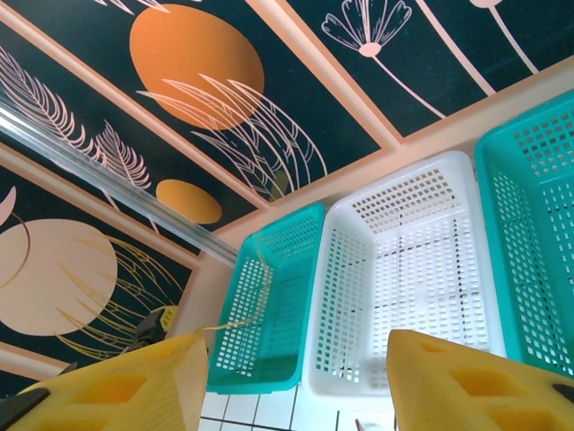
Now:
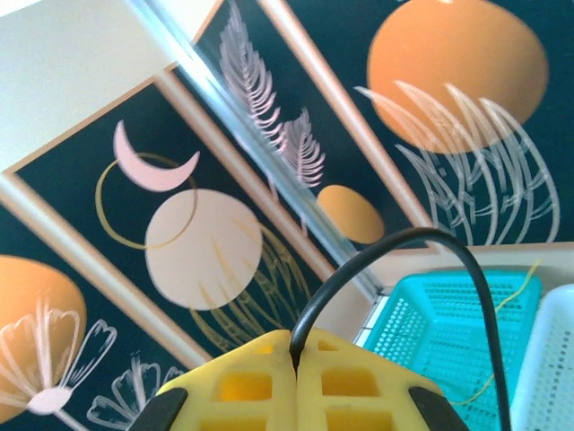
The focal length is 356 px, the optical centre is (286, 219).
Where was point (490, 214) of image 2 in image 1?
[281, 166]
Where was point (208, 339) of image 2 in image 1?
[86, 356]
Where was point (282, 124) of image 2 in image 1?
[93, 139]
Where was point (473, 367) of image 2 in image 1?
[309, 287]
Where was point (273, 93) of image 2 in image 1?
[71, 113]
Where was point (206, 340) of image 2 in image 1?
[84, 358]
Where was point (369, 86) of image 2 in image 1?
[146, 88]
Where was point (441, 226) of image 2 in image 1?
[256, 188]
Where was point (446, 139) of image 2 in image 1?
[223, 117]
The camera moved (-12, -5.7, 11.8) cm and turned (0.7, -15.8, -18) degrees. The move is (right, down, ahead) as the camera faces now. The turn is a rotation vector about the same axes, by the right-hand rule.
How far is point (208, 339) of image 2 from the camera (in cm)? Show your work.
Match in image 1: (86, 356)
Lens distortion: small
Corrected for the turn = (86, 356) rotated by (-0.7, 15.8, 18) degrees = (170, 298)
Disparity in y = 298 - 339 = -41 px
Pixels from centre = 298 - 219 = 79 px
Depth = (focal length * move down - pixels from centre * move ahead) / disparity = (356 * (-5.7) - 79 * 11.8) / (-41) = (-2029.2 - 932.2) / (-41) = -2961.4 / (-41) = 72.2 cm
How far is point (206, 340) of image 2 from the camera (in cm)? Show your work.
Match in image 1: (84, 358)
Lens distortion: small
Corrected for the turn = (84, 358) rotated by (-0.7, 15.8, 18) degrees = (168, 299)
Disparity in y = 299 - 340 = -41 px
Pixels from centre = 299 - 219 = 80 px
Depth = (focal length * move down - pixels from centre * move ahead) / disparity = (356 * (-5.7) - 80 * 11.8) / (-41) = (-2029.2 - 944) / (-41) = -2973.2 / (-41) = 72.5 cm
